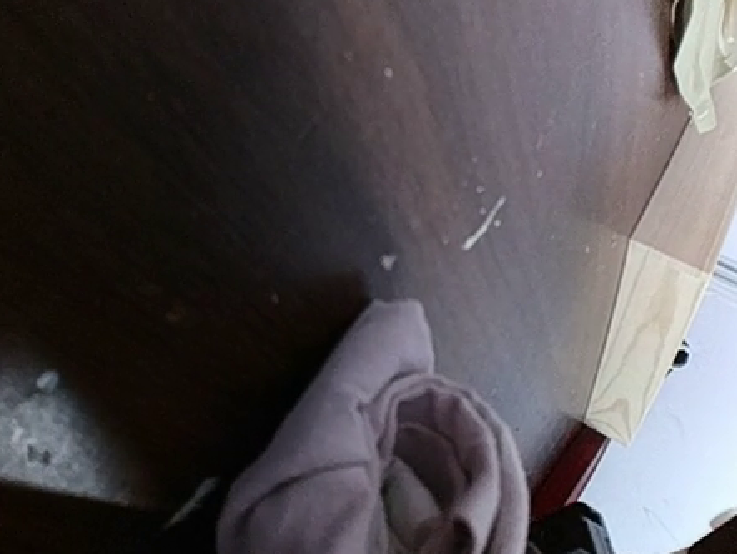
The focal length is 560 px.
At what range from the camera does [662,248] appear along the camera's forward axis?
0.884 feet

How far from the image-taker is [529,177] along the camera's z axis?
0.13 m

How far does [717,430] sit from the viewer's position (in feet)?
2.40

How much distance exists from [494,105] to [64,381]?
0.283ft

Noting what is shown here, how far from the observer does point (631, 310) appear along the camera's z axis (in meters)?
0.32

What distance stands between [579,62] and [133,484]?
132 mm

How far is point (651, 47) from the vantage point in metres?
0.18

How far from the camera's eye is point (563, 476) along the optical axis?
0.45 metres

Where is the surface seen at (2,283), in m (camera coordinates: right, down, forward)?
(-0.033, 0.001, 0.043)

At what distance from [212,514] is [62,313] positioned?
49 mm

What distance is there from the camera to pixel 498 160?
111 mm

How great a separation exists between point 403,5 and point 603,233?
0.18 meters

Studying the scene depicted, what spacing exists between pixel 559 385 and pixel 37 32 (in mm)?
290

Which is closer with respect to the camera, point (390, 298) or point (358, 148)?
point (358, 148)

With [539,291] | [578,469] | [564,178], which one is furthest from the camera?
[578,469]

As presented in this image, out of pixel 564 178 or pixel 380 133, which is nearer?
pixel 380 133

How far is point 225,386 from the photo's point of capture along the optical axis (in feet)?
0.24

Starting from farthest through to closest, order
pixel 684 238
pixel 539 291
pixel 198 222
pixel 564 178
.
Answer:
pixel 684 238
pixel 539 291
pixel 564 178
pixel 198 222

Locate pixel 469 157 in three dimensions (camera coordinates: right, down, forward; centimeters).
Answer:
(1.9, -2.2, 10.1)

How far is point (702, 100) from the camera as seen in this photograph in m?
0.24

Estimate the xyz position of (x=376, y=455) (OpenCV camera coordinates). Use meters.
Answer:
(0.001, 0.026, 0.079)

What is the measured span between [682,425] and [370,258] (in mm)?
860

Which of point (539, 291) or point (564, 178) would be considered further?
point (539, 291)
